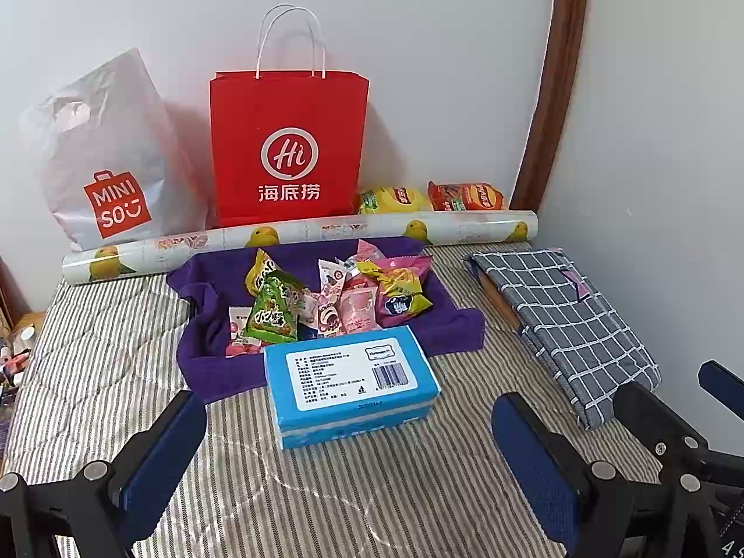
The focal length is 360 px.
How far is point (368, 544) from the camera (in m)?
0.255
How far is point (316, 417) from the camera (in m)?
0.297
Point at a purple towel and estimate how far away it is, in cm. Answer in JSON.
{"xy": [216, 373], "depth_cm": 34.4}
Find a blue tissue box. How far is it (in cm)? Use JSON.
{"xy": [349, 391], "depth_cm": 31.5}
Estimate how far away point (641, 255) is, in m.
0.528
